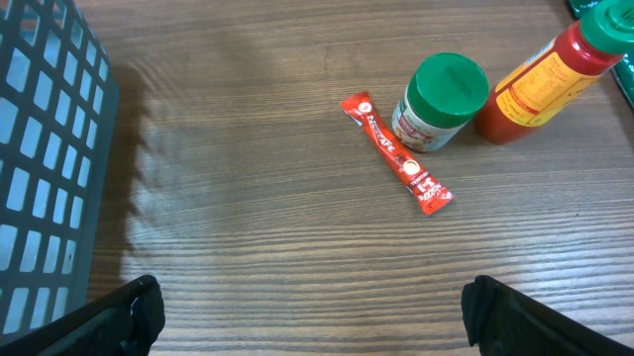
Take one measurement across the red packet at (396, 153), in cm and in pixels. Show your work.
Real size ≈ 15.4 cm
Endpoints: (349, 98), (441, 207)
Apparent size = √((441 − 349)² + (207 − 98)²) = 143 px
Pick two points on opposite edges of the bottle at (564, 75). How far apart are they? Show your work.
Real size ≈ 4.9 cm
Endpoints: (542, 49), (579, 93)
Apparent size = √((579 − 542)² + (93 − 49)²) = 57 px
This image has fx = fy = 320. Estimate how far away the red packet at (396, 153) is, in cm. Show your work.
Distance from the camera = focal length × real size / apparent size = 320 × 15.4 / 143 = 34.5 cm
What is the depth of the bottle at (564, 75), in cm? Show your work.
Distance from the camera = focal length × real size / apparent size = 320 × 4.9 / 57 = 27.5 cm
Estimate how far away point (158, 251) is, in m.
0.31
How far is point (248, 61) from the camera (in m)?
0.38
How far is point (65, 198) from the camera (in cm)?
25.2
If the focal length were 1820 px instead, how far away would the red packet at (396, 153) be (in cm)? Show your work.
Distance from the camera = focal length × real size / apparent size = 1820 × 15.4 / 143 = 196.0 cm
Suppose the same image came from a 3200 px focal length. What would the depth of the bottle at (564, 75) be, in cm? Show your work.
Distance from the camera = focal length × real size / apparent size = 3200 × 4.9 / 57 = 275.1 cm
